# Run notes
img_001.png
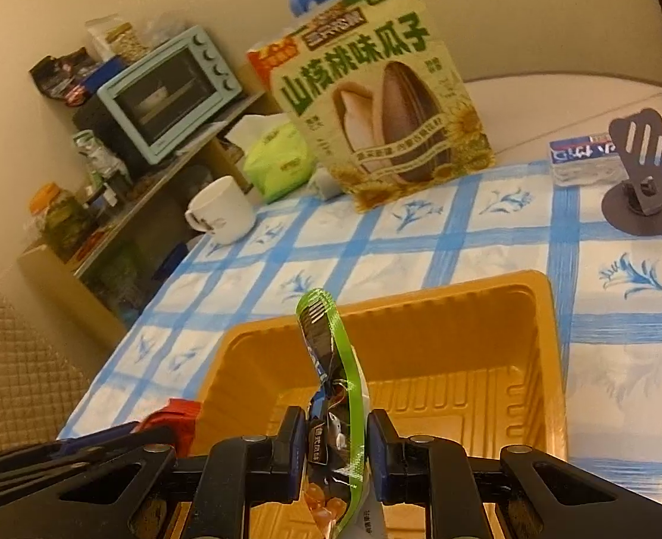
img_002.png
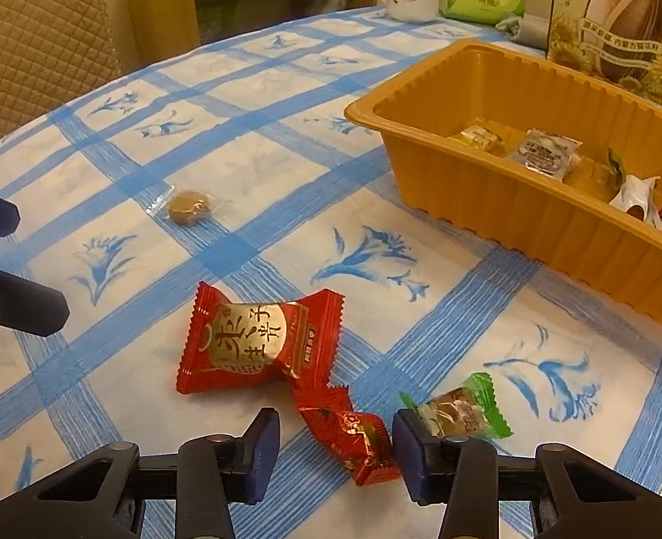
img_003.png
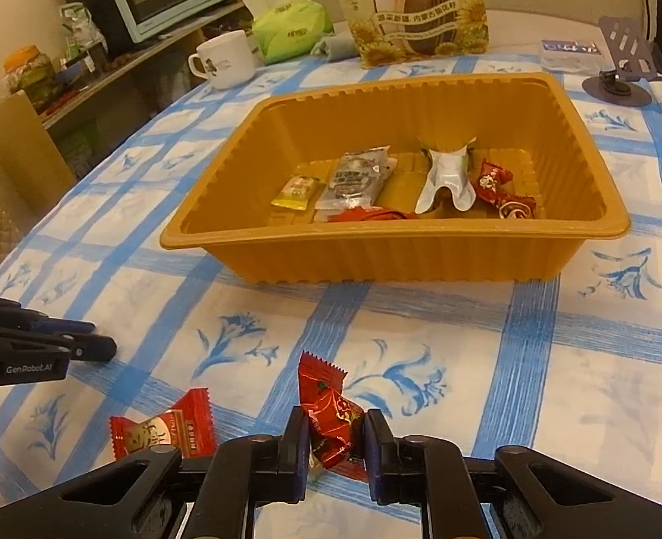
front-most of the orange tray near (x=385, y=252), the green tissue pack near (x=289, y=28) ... orange tray
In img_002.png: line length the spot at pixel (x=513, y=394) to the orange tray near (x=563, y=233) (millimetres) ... 88
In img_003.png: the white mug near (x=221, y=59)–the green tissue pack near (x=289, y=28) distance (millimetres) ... 140
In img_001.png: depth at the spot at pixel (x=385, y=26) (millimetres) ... 410
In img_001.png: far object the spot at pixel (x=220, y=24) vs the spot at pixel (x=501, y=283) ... spot at pixel (x=220, y=24)
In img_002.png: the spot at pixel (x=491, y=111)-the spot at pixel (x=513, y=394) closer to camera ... spot at pixel (x=513, y=394)
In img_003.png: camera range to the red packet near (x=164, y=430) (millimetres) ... 209
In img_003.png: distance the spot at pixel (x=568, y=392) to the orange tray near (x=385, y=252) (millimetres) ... 128
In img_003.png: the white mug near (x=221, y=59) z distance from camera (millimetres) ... 641
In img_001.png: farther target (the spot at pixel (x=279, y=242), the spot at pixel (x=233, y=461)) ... spot at pixel (x=279, y=242)
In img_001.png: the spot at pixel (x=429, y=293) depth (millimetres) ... 304
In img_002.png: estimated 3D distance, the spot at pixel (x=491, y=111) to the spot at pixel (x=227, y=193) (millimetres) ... 235
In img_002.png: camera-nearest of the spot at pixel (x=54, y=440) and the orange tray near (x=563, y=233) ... spot at pixel (x=54, y=440)
